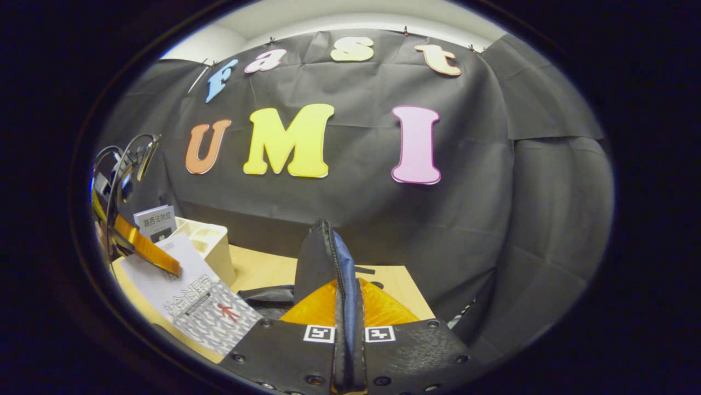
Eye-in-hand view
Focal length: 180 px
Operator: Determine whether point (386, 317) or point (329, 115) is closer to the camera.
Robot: Point (386, 317)
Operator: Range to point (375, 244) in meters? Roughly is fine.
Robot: Approx. 0.64 metres
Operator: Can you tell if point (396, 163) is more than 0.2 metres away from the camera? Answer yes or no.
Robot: Yes
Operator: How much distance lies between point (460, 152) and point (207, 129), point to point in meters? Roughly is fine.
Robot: Approx. 1.15 metres
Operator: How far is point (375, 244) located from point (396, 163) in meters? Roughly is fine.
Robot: Approx. 0.33 metres
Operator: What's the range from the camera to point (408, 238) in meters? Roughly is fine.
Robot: Approx. 0.62 metres
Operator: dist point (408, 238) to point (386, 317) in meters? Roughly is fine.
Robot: Approx. 0.57 metres
